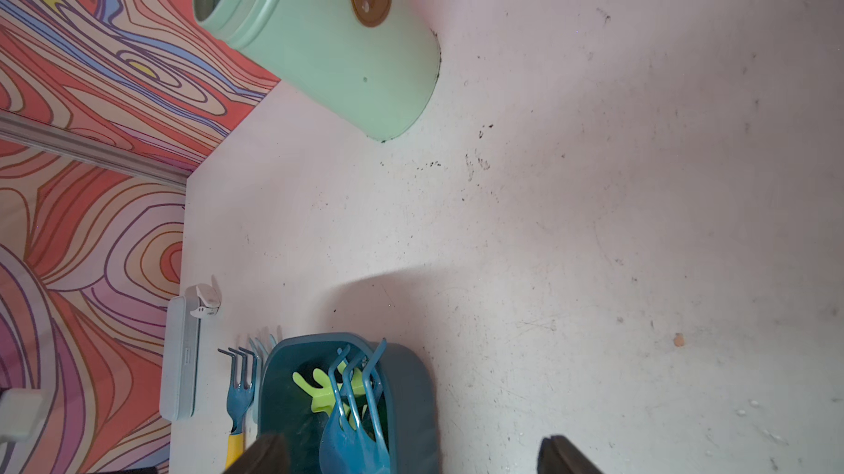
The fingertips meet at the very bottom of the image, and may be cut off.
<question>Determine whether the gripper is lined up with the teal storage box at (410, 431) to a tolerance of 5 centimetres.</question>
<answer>No</answer>
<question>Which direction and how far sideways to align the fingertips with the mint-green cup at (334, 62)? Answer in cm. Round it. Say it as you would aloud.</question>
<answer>Left six centimetres</answer>
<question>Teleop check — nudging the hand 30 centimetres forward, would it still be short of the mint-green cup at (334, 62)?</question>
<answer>No</answer>
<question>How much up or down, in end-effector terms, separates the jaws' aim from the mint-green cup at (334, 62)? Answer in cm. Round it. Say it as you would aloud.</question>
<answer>Up twelve centimetres</answer>
